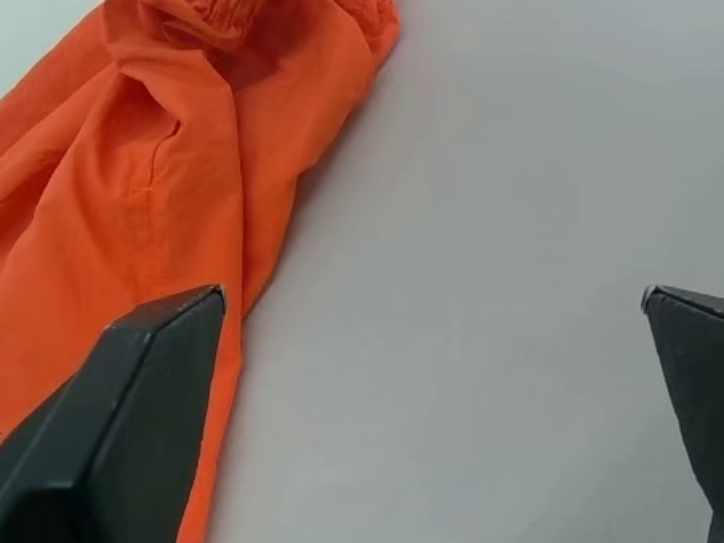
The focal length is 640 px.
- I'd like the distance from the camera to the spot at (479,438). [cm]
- Roughly 20.2 centimetres.
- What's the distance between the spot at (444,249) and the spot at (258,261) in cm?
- Roughly 7.7 centimetres.
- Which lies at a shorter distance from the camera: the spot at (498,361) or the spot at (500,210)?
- The spot at (498,361).
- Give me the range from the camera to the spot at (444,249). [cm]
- Roughly 24.8 centimetres.
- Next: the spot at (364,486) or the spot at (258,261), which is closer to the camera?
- The spot at (364,486).
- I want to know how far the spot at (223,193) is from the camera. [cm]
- Roughly 26.6 centimetres.
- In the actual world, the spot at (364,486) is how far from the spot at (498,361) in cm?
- Roughly 6.1 centimetres.
